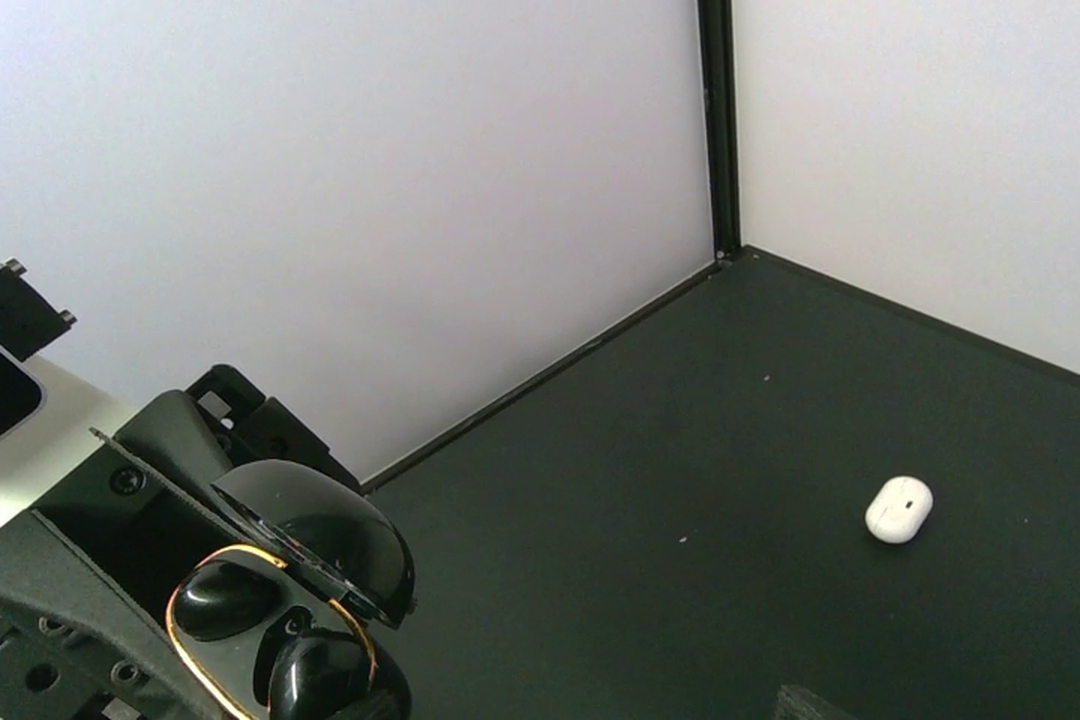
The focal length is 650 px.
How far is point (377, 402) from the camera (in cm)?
75.2
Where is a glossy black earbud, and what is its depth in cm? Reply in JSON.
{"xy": [224, 599], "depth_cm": 11.9}
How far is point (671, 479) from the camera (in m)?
0.638
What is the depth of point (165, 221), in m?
0.550
